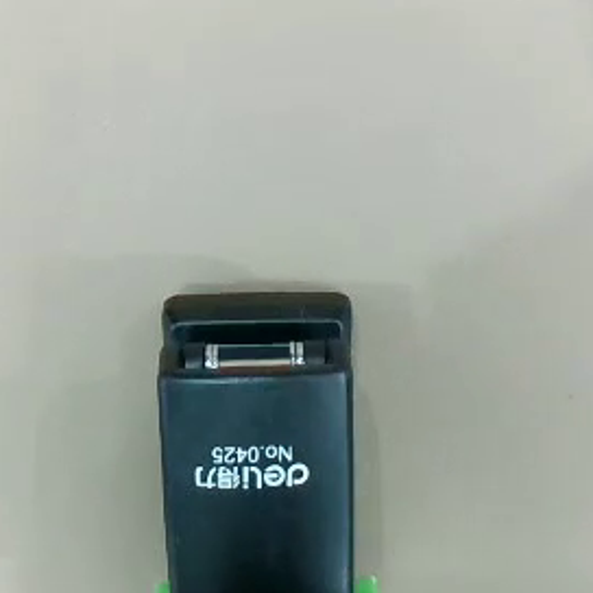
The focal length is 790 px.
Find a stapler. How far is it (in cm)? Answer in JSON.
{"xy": [256, 567], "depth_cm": 11.6}
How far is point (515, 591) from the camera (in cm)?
16.4
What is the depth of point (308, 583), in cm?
11.7
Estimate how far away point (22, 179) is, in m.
0.13
